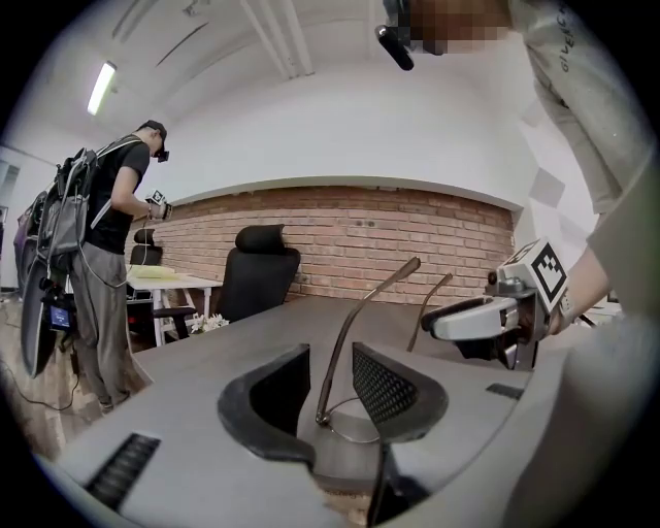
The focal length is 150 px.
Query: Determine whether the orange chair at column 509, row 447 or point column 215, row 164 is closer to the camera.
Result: I don't see any orange chair in this image.
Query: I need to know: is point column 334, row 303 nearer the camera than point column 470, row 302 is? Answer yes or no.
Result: No.
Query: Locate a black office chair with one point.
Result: column 258, row 273
